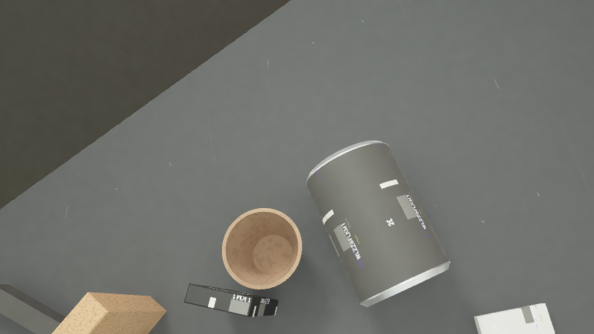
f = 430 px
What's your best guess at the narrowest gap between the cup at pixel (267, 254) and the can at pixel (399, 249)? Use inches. 0.8 in
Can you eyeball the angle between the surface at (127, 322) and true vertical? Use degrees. 0°
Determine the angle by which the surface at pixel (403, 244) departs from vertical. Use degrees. 80°
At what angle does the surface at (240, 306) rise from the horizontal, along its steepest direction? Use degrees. 0°
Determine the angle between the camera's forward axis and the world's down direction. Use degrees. 20°
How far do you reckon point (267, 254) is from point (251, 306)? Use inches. 3.9 in
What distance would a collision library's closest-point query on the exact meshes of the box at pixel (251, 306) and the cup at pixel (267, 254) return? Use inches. 0.2 in
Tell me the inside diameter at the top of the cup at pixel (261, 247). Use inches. 2.2 in
